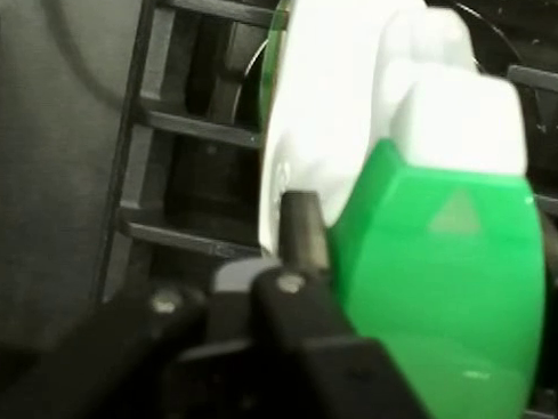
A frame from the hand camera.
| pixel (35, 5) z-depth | 486 mm |
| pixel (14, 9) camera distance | 487 mm |
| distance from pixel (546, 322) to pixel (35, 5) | 417 mm |
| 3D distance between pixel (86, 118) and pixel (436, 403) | 407 mm |
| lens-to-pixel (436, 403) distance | 141 mm |
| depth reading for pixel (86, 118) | 510 mm |
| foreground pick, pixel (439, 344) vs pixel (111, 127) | pixel (439, 344) |
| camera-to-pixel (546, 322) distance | 141 mm |
